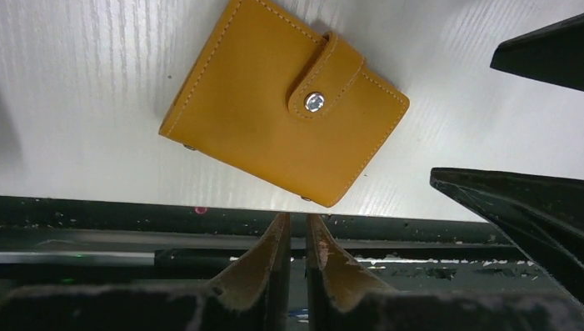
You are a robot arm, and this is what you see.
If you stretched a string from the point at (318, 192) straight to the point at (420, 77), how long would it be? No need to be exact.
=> Estimated: 8 centimetres.
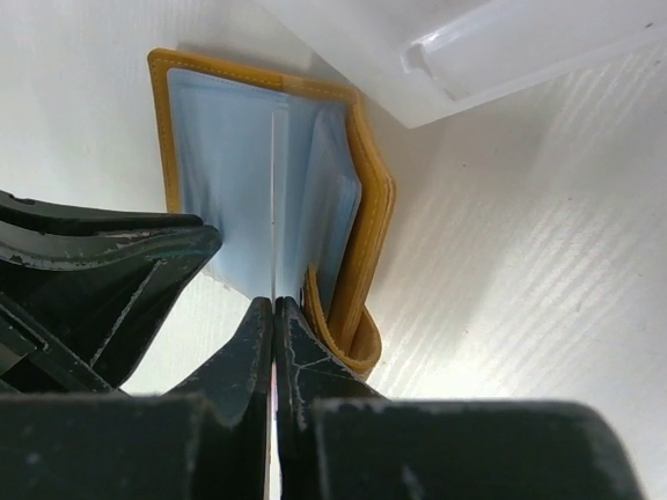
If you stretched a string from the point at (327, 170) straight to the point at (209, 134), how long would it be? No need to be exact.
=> Estimated: 6 centimetres.
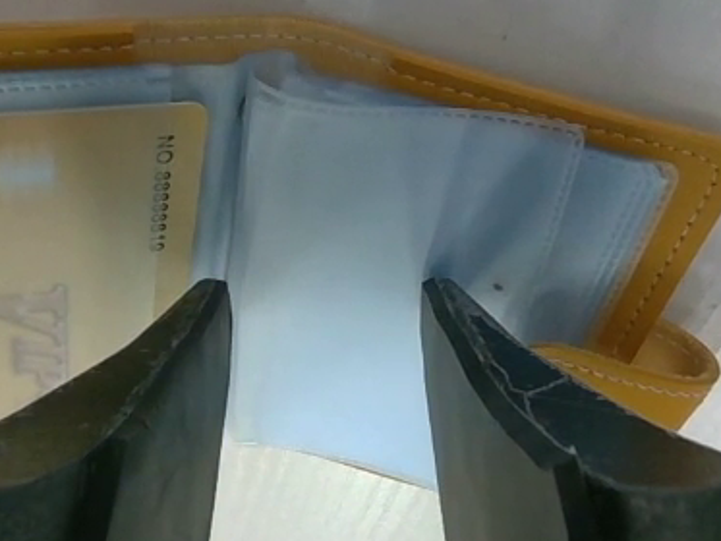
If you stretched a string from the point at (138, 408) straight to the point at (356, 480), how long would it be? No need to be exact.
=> Estimated: 13 centimetres.
